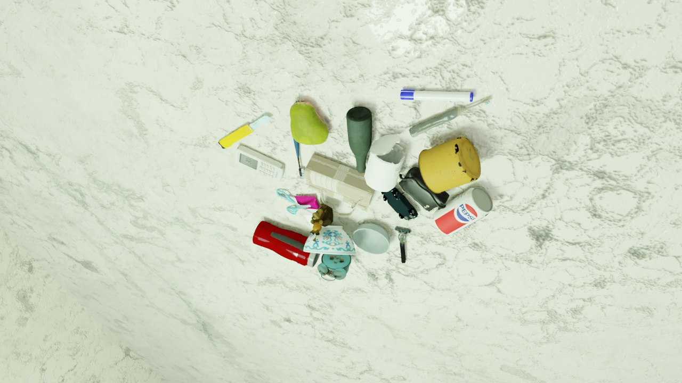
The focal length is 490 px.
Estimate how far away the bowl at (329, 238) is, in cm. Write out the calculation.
Edges: (304, 244), (354, 245)
True size parallel to the image plane ≈ 13.9 cm
Apparent size = √((354 - 304)² + (245 - 244)²) = 50 px
Distance = focal length × true size / apparent size = 490 × 13.9 / 50 = 136.2 cm
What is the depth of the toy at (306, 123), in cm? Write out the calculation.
Edges: (307, 102), (307, 144)
True size parallel to the image plane ≈ 9.7 cm
Apparent size = 144 - 102 = 42 px
Distance = focal length × true size / apparent size = 490 × 9.7 / 42 = 113.2 cm
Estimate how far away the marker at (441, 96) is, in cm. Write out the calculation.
Edges: (399, 94), (473, 96)
True size parallel to the image plane ≈ 14.5 cm
Apparent size = √((473 - 399)² + (96 - 94)²) = 74 px
Distance = focal length × true size / apparent size = 490 × 14.5 / 74 = 96.0 cm
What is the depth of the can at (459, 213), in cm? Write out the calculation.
Edges: (438, 228), (488, 193)
True size parallel to the image plane ≈ 14.1 cm
Apparent size = √((488 - 438)² + (228 - 193)²) = 61 px
Distance = focal length × true size / apparent size = 490 × 14.1 / 61 = 113.3 cm
